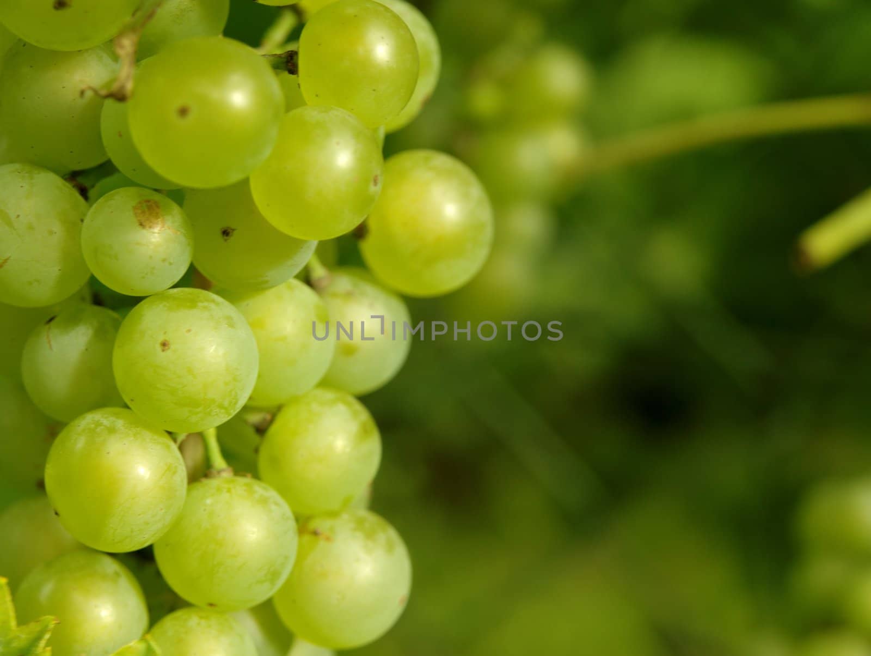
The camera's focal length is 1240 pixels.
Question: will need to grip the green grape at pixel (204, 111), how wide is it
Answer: About 1.5 cm.

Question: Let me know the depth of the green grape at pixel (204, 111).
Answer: About 12.3 cm.

